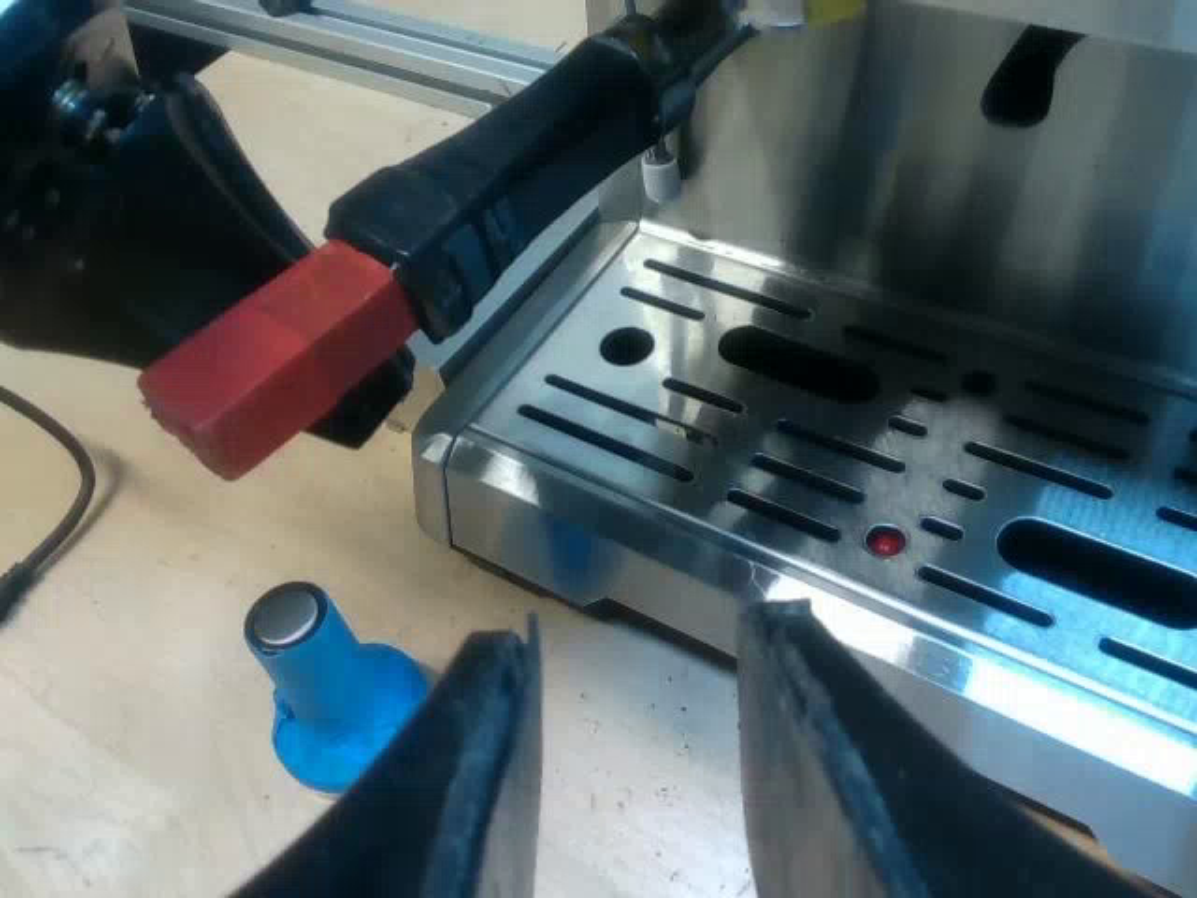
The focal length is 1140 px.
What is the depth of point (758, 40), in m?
0.347
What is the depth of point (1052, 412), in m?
0.348
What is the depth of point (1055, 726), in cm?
28.5
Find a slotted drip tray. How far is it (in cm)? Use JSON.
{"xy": [1007, 487], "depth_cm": 33.0}
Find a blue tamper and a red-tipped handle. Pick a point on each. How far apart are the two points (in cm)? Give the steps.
Blue tamper: at (346, 693), depth ≈ 34.3 cm
Red-tipped handle: at (268, 369), depth ≈ 20.3 cm
Difference across the image ≈ 8.7 cm
Depth difference = 34.3 − 20.3 = 14.0 cm
Total distance = √(difference across the image² + depth difference²) = √(8.7² + 14.0²) = 16.5 cm
